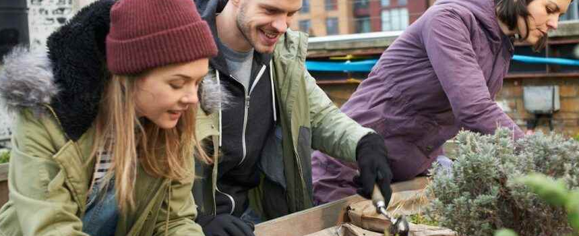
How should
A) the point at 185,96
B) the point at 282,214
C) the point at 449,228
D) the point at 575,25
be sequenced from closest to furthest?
1. the point at 185,96
2. the point at 449,228
3. the point at 282,214
4. the point at 575,25

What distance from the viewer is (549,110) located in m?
8.45

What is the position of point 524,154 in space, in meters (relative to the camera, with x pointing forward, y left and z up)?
(2.17, -0.61, -0.10)

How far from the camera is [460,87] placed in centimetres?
292

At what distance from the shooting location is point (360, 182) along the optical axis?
2719mm

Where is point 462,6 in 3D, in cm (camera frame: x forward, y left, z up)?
(319, -66, 42)

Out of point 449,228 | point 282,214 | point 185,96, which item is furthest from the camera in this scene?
point 282,214

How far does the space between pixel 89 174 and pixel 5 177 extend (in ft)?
12.0

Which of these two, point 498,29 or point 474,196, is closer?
point 474,196

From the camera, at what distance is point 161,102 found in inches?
73.6

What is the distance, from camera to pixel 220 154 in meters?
2.71

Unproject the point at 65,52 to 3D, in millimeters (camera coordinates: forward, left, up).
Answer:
(1882, 499, 145)

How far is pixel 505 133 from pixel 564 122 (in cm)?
661

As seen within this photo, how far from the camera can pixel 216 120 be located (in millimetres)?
2649

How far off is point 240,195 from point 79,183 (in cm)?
110

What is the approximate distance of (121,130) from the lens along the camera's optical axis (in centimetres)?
188

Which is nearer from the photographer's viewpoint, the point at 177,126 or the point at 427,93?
the point at 177,126

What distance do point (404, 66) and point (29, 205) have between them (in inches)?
74.6

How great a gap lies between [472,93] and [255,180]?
0.81m

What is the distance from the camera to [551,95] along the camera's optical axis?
8.41 m

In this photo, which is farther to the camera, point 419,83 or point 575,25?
point 575,25

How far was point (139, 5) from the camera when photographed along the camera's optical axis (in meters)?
1.85

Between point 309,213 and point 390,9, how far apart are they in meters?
8.72
